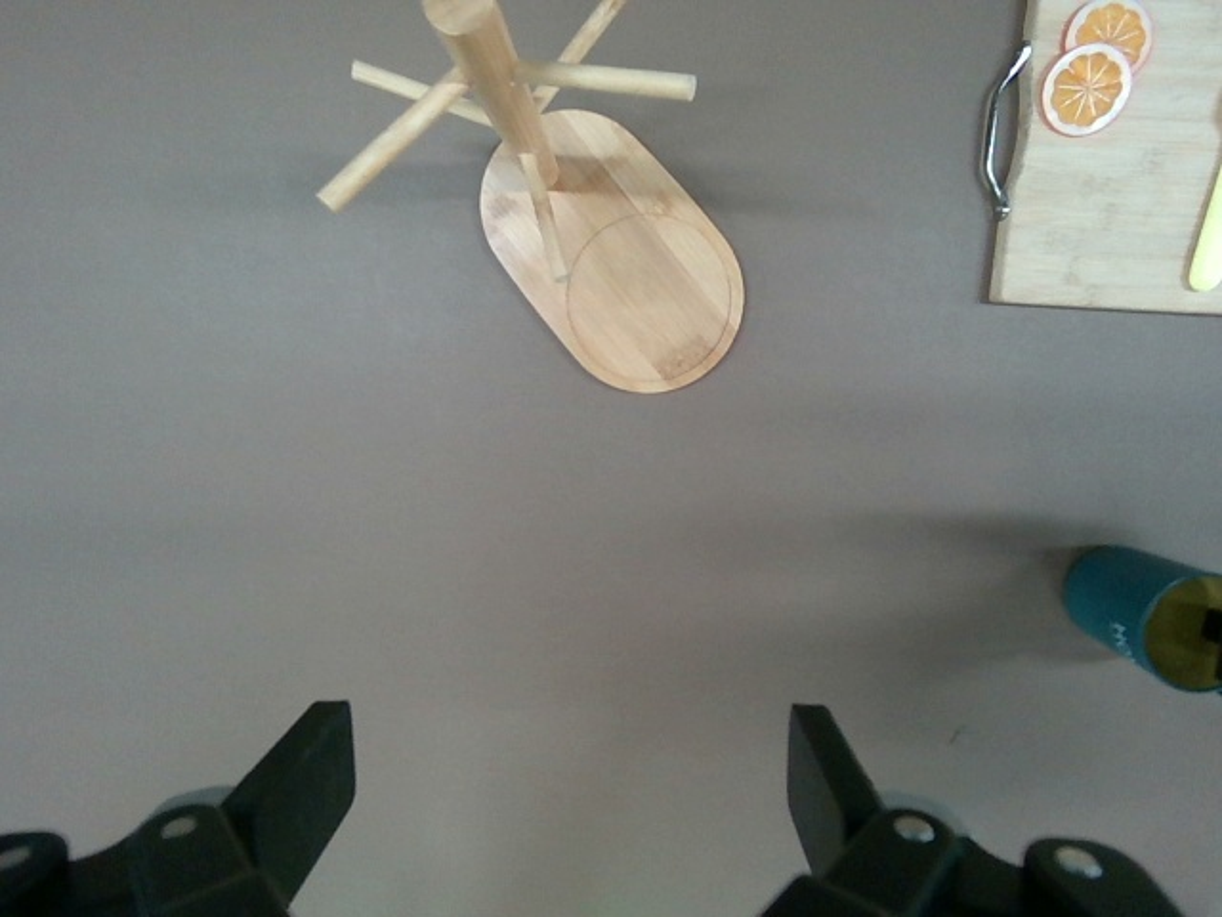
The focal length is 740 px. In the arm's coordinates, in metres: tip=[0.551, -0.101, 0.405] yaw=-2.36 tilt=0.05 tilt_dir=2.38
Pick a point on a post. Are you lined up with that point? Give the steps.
Post: at (472, 29)
Going straight down, the gripper lands at: (603, 473)
Gap right in the picture ≈ -0.035 m
Gap up in the picture ≈ 0.201 m
Picture right, in the arm's axes = (cos(yaw), sin(yaw)) = (cos(-2.36), sin(-2.36)) = (-0.710, -0.704)
Picture up, in the arm's axes = (-sin(yaw), cos(yaw)) = (0.704, -0.710)
Move = gap right × picture right + gap up × picture up = -0.035 × (-0.710, -0.704) + 0.201 × (0.704, -0.710) = (0.166, -0.118) m
Goal = tip + move = (0.551, -0.101) + (0.166, -0.118) = (0.717, -0.219) m
Length of the move = √(0.166² + (-0.118)²) = 0.204 m
Lined up (within 0.02 m)? 0.204 ≥ 0.02, so no
